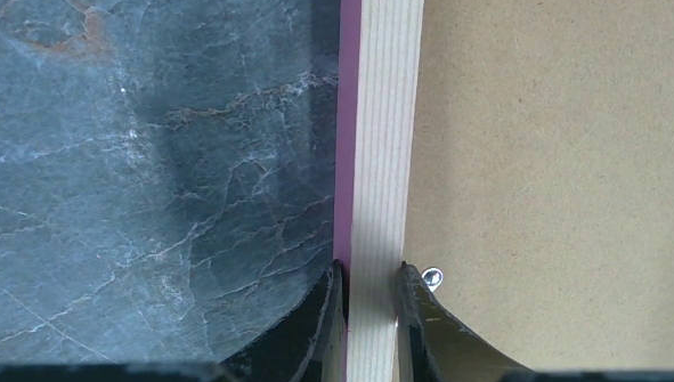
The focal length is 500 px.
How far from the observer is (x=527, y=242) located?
0.17 metres

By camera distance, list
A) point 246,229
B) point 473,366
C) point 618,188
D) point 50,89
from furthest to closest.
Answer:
1. point 618,188
2. point 246,229
3. point 50,89
4. point 473,366

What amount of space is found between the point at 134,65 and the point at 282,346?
80 mm

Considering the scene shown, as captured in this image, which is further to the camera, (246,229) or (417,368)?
(246,229)

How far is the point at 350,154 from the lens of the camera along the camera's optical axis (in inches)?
5.22

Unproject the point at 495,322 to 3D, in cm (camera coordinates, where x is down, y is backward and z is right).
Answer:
(4.8, -17.5, 5.8)

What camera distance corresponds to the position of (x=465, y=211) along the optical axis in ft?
0.51

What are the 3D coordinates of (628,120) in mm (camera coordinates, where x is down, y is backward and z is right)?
(-24, -158, 98)

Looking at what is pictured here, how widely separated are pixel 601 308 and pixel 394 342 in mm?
94

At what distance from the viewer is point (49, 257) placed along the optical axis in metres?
0.14

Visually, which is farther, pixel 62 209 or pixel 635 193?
pixel 635 193

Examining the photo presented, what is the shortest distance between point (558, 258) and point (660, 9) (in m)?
0.09

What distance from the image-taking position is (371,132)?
128mm

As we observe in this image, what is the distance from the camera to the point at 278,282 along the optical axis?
0.15 m

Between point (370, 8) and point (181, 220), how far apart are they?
0.248 feet

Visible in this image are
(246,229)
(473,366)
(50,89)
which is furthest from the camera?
(246,229)

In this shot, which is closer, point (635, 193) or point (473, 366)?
point (473, 366)

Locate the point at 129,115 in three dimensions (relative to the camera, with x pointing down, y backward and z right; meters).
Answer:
(-0.019, -0.129, -0.051)

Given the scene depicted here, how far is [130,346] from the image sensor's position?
15.0cm

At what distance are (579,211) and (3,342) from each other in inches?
7.13

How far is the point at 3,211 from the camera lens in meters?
0.13

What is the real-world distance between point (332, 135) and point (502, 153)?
0.176 ft

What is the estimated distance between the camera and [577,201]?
6.47 inches
